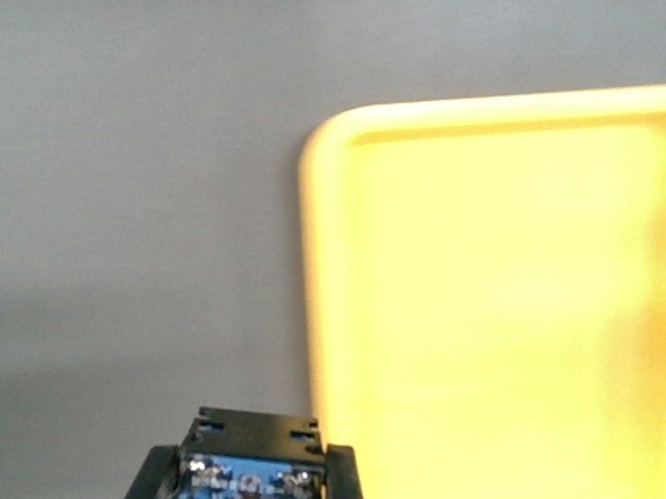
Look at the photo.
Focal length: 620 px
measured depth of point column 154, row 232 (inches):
15.3
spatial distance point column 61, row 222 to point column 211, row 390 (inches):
5.9
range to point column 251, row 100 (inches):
15.0
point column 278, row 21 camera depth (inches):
14.8
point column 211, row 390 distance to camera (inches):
16.4
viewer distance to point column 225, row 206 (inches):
15.4
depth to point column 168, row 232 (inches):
15.3
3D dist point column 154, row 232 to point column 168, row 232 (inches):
0.4
